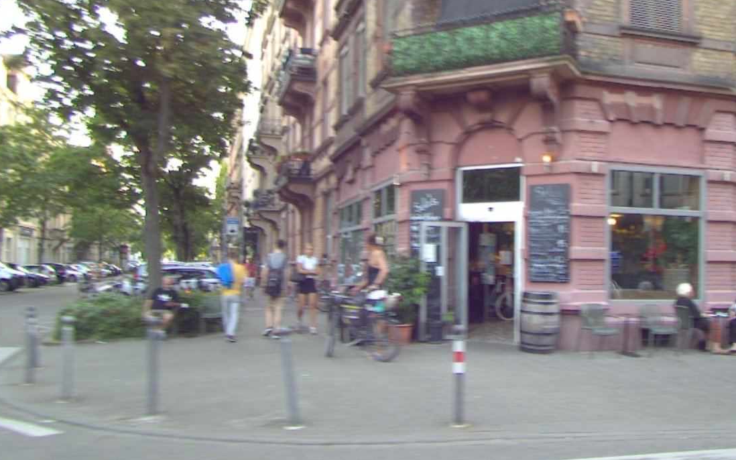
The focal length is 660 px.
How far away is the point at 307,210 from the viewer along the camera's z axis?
81.9 ft

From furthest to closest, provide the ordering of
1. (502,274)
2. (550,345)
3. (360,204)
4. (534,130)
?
1. (360,204)
2. (502,274)
3. (534,130)
4. (550,345)

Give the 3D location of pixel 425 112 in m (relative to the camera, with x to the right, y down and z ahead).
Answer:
(1.10, -2.08, 12.34)

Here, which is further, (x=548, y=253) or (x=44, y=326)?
(x=44, y=326)

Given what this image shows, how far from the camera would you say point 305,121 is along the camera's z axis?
2508 cm

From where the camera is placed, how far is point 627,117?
11.4 metres

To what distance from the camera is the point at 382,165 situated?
14.2 m

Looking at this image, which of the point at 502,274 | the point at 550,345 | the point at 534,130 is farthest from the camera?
the point at 502,274

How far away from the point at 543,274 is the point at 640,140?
9.47 ft

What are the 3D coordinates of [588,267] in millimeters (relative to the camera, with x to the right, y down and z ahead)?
(3750, 617, 11055)

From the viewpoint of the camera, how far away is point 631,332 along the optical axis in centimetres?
1103

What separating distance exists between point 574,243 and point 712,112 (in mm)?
3696

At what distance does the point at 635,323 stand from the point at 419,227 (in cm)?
408

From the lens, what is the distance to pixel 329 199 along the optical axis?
2030cm

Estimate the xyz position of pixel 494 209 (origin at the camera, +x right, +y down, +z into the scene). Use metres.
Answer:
(2.31, -0.35, 11.94)

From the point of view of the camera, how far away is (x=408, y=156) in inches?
495

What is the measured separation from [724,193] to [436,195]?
17.2 ft

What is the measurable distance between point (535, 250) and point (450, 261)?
1.69 metres

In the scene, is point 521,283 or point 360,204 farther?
point 360,204

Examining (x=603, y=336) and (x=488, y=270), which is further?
(x=488, y=270)

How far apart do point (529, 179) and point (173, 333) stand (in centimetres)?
758

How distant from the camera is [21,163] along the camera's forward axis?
34.8 m

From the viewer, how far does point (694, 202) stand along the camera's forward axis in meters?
11.7
